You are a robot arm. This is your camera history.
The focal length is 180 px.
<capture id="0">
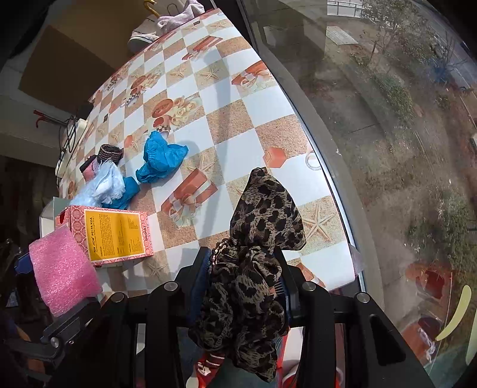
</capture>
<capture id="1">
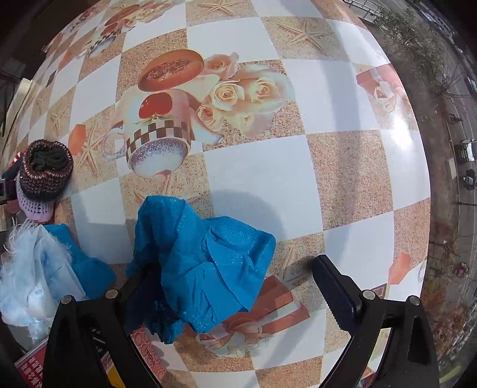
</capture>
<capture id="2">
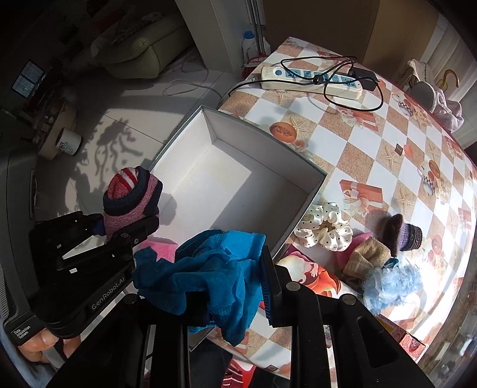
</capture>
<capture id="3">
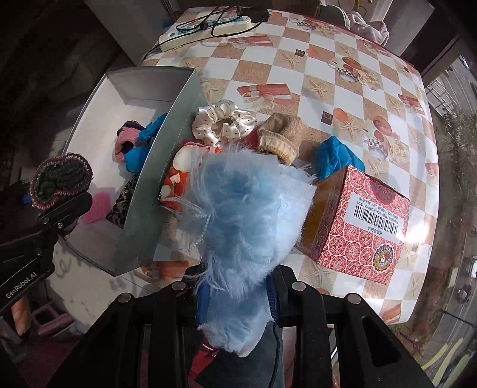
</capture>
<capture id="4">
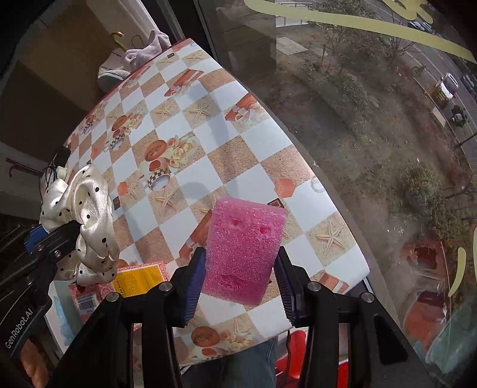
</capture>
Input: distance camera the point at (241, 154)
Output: About 0.291 meters.
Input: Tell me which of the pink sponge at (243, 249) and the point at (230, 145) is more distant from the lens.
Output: The point at (230, 145).
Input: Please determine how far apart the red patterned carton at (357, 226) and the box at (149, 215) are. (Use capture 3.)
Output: About 0.230 meters.
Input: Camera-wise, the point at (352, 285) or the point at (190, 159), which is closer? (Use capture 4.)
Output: The point at (352, 285).
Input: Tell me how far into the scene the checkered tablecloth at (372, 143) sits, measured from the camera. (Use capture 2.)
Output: About 0.282 meters.
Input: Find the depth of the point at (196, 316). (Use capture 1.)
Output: About 0.072 meters.
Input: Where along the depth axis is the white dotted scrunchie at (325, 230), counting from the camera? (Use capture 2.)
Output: About 0.249 meters.
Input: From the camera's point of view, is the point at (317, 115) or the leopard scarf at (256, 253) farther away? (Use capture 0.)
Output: The point at (317, 115).
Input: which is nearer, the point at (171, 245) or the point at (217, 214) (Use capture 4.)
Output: The point at (217, 214).
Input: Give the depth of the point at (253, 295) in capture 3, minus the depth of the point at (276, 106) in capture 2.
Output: -0.245 meters.
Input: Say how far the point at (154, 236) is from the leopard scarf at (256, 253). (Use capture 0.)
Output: About 0.251 meters.
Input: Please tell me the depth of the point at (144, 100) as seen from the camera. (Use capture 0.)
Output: About 0.329 meters.
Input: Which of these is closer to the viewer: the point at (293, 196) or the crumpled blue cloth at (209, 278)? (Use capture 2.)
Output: The crumpled blue cloth at (209, 278).
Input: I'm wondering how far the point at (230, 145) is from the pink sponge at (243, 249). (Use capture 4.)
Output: About 0.230 meters.
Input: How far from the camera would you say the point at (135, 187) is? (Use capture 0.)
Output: About 0.291 meters.
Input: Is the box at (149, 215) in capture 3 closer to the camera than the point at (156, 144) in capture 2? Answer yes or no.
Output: Yes.
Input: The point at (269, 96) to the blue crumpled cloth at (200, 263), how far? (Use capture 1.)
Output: About 0.107 meters.
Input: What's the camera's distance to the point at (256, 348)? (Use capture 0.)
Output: About 0.067 meters.
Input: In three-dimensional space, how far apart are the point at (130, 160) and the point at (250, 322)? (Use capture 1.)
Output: About 0.145 meters.
